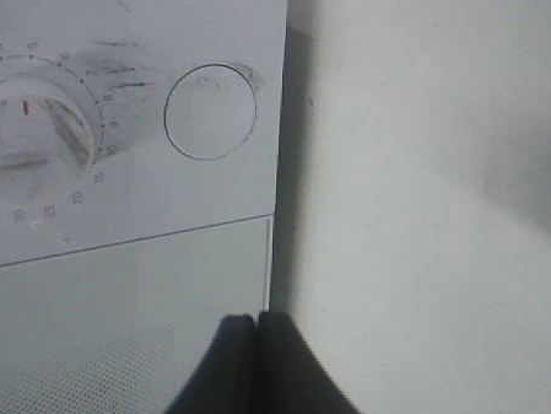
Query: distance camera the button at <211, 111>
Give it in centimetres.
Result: Its depth is about 22.0cm.
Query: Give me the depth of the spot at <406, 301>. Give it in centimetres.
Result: 21.0cm, roughly.
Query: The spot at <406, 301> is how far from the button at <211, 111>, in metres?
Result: About 0.095m, straight-line.
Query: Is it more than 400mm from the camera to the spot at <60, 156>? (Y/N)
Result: N
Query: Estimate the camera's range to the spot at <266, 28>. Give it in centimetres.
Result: Depth: 21.8cm.
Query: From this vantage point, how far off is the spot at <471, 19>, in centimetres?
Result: Depth: 16.6cm.
